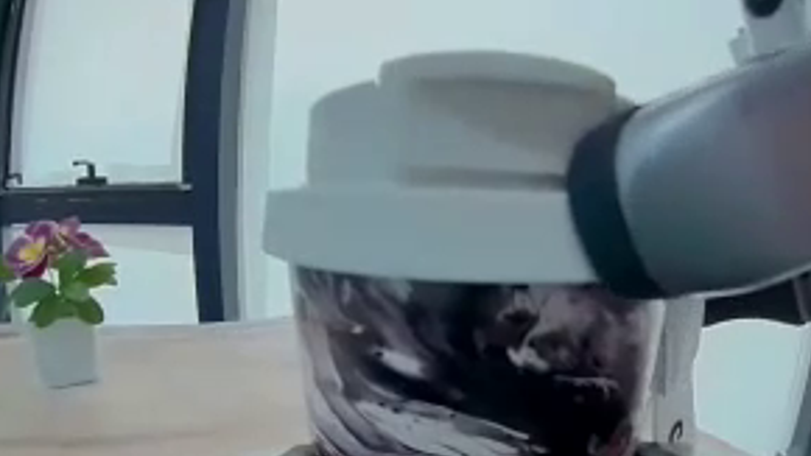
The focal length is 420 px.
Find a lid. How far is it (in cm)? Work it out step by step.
Location: (440, 163)
Opposite edges: (436, 277), (453, 54)
Apparent size = √((453 − 436)² + (277 − 54)²) = 224 px
Real size ≈ 3.6 cm
Distance from the camera = focal length × real size / apparent size = 420 × 3.6 / 224 = 6.8 cm
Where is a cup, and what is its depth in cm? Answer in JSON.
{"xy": [476, 381], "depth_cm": 7.0}
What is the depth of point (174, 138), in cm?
96.1
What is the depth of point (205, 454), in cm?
24.3
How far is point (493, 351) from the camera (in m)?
0.068
